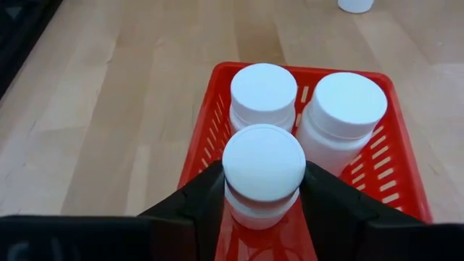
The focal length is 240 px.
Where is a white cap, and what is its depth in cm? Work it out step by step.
Location: (263, 156)
Edges: (222, 162), (305, 162)
Span in the image = 305 - 222 = 83 px
True span ~ 3.6 cm
Distance from the camera = focal length * true span / span in the image = 240 * 3.6 / 83 = 10.4 cm
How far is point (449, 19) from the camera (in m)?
0.27
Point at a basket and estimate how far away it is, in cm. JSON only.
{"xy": [382, 172], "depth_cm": 12.9}
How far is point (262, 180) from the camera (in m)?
0.10
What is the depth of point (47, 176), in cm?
18.6
